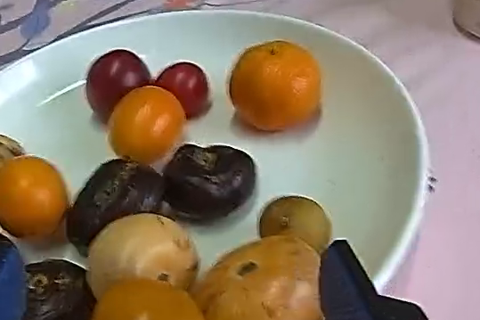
Input: The white plate at (x=361, y=160) is the target. Which way does the smooth orange fruit at (x=277, y=76) have to move in the image to reach it, right or left?
Output: Right.
Input: To get to the white plate at (x=361, y=160), must the wrinkled orange fruit at (x=25, y=192) move right or left in the picture?
Output: Right.
Input: I need to know whether the smooth orange fruit at (x=277, y=76) is too wide for fingers that open to 92 mm. Is it? Answer yes or no.
Output: No.
Input: quick one: in the image, would the wrinkled orange fruit at (x=25, y=192) go down or up to get to the smooth orange fruit at (x=277, y=76)?
Output: Up.
Input: From what you can see on screen, is the white plate at (x=361, y=160) up or down from the smooth orange fruit at (x=277, y=76)?
Output: Down.
